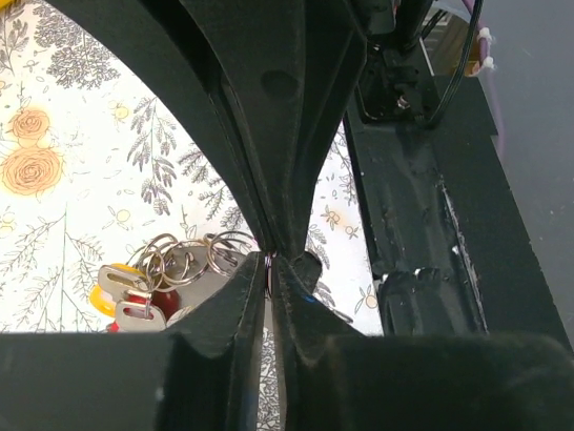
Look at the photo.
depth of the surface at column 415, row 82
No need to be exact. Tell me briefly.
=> Depth: 0.35 metres.
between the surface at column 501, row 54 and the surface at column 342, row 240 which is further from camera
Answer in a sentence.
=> That's the surface at column 501, row 54.
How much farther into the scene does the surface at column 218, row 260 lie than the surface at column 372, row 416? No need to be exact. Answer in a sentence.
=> The surface at column 218, row 260 is 0.15 metres farther back.
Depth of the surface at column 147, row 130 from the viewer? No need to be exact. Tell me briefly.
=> Maybe 0.31 metres.
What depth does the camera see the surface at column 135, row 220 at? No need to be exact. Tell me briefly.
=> 0.28 metres or so.
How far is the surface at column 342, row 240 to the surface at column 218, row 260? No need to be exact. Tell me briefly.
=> approx 0.13 metres
